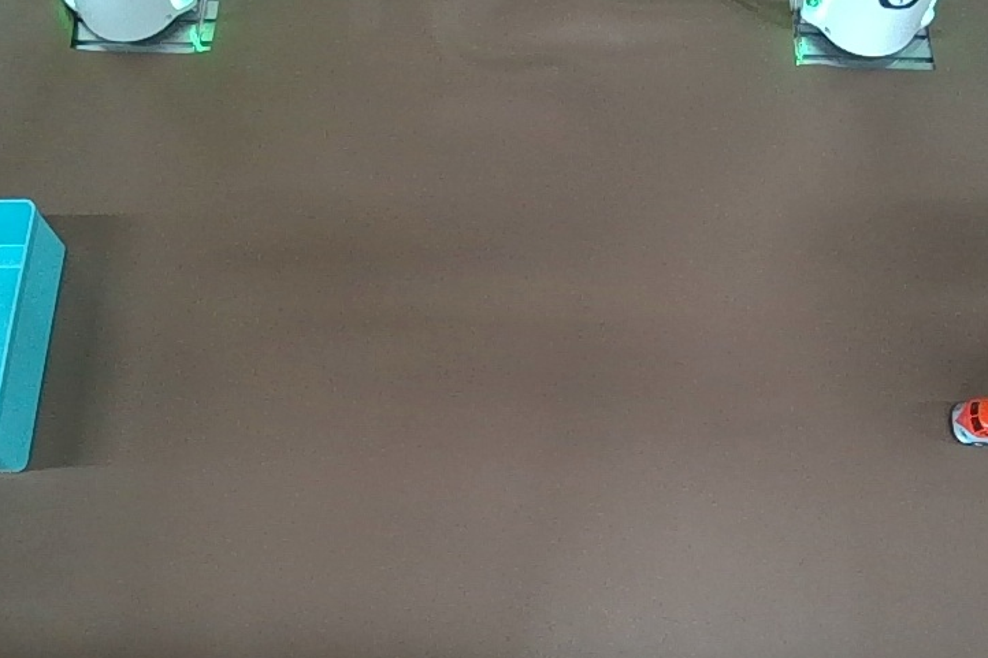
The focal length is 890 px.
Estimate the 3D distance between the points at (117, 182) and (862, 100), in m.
1.015
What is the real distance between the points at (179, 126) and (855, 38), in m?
0.931
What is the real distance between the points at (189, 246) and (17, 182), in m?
0.257
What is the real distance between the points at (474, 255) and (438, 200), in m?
0.093
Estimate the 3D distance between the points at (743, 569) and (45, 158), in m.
1.040
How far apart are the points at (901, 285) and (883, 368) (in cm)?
11.8
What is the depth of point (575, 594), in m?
1.022
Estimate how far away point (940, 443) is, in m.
1.071
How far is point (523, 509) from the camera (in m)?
1.046
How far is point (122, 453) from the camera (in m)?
1.070
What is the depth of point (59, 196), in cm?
117.9
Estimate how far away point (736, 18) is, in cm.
125.9
